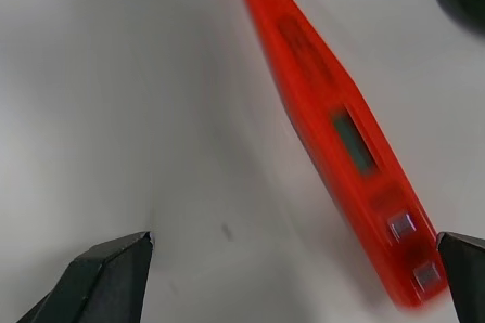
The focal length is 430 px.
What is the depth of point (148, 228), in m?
0.103
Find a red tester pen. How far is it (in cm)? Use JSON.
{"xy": [349, 149], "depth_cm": 10.1}
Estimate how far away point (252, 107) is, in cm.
11.0
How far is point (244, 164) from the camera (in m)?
0.110
